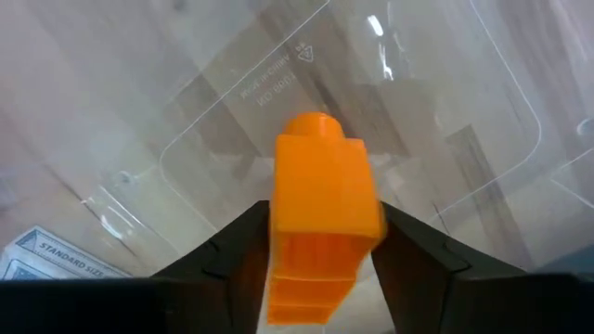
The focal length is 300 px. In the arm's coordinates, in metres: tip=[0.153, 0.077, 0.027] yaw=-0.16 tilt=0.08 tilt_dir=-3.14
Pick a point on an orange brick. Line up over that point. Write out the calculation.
Orange brick: pixel (325, 218)
Going straight down, the gripper lands at: (325, 216)
Error right in the picture ≈ -0.001 m
Error up in the picture ≈ 0.013 m
Picture right, in the arm's axes = (cos(yaw), sin(yaw)) = (cos(-0.16), sin(-0.16)) = (0.987, -0.159)
Picture up, in the arm's axes = (-sin(yaw), cos(yaw)) = (0.159, 0.987)
Move = error right × picture right + error up × picture up = -0.001 × (0.987, -0.159) + 0.013 × (0.159, 0.987) = (0.001, 0.013) m
Target = tip + move = (0.153, 0.077) + (0.001, 0.013) = (0.154, 0.090) m
Distance to move = √(0.001² + 0.013²) = 0.013 m
Lined up before moving (within 0.02 m)? 0.013 < 0.02, so yes
